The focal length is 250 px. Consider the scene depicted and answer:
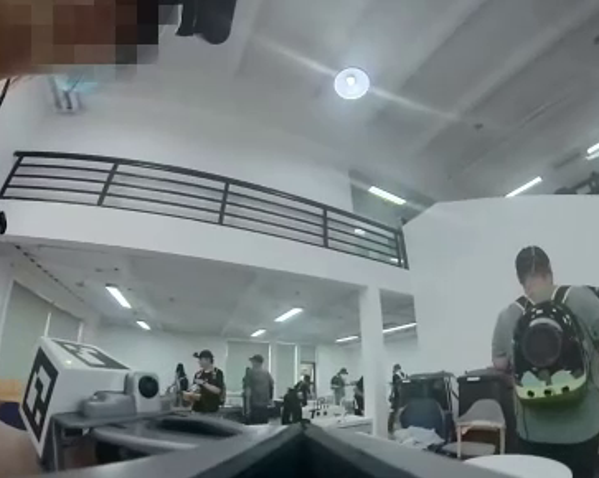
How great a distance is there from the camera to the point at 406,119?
4.414 metres

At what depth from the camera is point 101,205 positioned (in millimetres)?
2544

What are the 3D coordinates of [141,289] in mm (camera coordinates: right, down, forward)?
(-2624, 707, 3723)

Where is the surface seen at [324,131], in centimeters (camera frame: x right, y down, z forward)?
(43.5, -201.6, 466.9)

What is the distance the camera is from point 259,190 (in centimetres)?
344.7

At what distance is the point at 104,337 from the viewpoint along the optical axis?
4762 millimetres

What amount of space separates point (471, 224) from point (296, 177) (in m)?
2.632

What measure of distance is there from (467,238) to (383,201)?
2835 millimetres

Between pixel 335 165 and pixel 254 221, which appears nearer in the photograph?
pixel 254 221

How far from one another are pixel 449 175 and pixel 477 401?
5.081 metres

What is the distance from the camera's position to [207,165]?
346.6 centimetres

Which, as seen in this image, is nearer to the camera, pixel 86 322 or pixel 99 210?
pixel 99 210

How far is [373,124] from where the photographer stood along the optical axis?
455.9cm

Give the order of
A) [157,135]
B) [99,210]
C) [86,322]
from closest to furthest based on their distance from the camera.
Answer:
[99,210], [157,135], [86,322]

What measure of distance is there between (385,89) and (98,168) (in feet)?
14.275

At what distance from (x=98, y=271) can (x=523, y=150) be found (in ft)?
26.712

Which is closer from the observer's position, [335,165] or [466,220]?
[466,220]

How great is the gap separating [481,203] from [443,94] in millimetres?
2306

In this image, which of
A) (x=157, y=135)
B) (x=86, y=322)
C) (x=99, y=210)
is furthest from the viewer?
(x=86, y=322)

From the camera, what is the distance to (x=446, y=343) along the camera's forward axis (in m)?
2.777

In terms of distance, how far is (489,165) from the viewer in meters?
4.893

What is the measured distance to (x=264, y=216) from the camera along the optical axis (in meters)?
3.380

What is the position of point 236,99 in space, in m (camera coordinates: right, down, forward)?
(-1.053, -2.399, 4.182)
